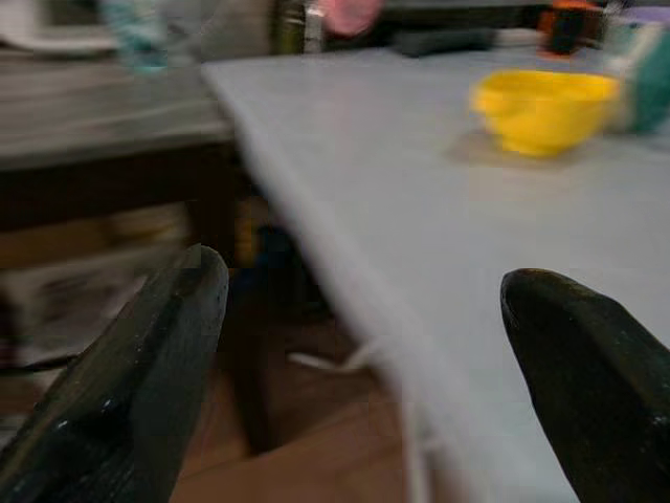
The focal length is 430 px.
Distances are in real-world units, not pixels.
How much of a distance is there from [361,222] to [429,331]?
0.385 ft

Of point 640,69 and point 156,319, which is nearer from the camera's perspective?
point 156,319

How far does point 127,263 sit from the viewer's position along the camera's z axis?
37.86 inches

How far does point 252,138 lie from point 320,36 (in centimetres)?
45.3

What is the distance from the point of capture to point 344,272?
29.6 centimetres

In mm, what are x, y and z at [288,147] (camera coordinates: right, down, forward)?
(-50, -110, 449)

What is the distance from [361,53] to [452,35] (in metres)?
0.19

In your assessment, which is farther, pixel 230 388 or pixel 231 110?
pixel 230 388

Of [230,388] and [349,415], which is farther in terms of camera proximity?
[349,415]

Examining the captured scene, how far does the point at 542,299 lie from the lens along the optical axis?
0.09m

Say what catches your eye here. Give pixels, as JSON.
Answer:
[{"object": "yellow bowl", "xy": [542, 108]}]

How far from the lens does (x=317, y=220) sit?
33.7 centimetres

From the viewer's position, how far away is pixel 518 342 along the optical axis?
0.307ft

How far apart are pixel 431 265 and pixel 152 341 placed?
0.23 meters

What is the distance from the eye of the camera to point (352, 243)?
29.6 centimetres

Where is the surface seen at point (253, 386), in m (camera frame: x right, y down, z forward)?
(-0.154, 0.252, 0.795)

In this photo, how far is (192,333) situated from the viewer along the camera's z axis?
0.250ft

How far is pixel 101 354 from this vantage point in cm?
6.4
